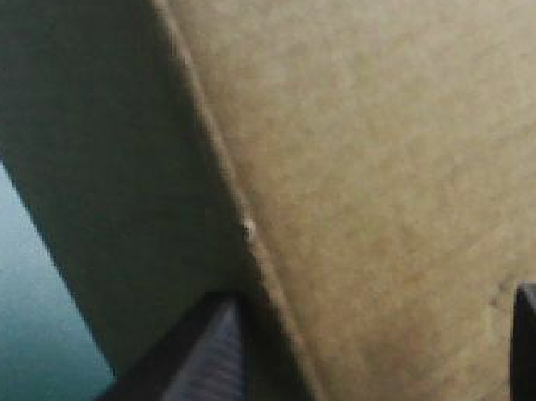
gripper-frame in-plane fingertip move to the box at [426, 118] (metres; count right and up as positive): [0.01, 0.03]
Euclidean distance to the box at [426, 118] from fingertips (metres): 0.04
